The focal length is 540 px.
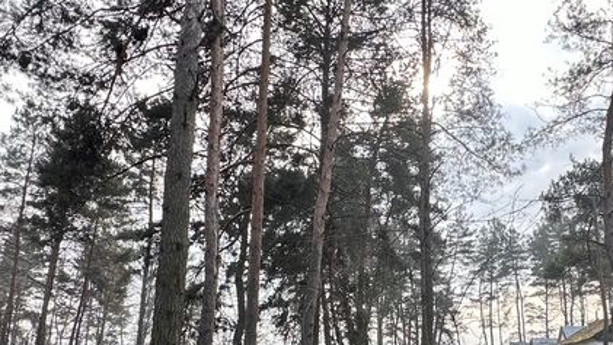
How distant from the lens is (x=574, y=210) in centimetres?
1953

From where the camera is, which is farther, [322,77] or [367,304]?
[367,304]

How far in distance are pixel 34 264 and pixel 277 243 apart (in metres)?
17.2

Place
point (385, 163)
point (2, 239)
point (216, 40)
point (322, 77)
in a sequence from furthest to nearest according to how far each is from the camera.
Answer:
point (2, 239)
point (385, 163)
point (322, 77)
point (216, 40)

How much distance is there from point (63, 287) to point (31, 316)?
5.92 m

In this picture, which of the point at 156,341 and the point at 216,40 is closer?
the point at 156,341

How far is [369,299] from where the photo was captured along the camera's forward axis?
19649mm

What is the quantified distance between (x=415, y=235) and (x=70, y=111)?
33.1ft

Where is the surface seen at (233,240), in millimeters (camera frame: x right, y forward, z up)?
(-1997, 16717, -2164)

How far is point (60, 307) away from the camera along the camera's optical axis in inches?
1354

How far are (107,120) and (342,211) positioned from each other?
10.4m

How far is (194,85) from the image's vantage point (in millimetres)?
7522

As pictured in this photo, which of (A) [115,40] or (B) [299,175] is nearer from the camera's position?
(A) [115,40]

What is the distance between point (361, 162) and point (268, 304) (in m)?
6.18

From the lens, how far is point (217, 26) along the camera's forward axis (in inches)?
298

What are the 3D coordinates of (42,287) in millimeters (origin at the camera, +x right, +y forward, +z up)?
(-12809, 29428, -6085)

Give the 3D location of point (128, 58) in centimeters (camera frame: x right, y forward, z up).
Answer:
(-225, 819, 142)

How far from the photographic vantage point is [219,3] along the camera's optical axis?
28.3ft

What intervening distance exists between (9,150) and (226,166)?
61.4 feet

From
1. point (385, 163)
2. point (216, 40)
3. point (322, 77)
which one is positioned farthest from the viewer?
point (385, 163)

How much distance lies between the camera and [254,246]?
38.4ft

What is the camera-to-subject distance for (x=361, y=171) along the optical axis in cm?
1757

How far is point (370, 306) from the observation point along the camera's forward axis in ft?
70.0
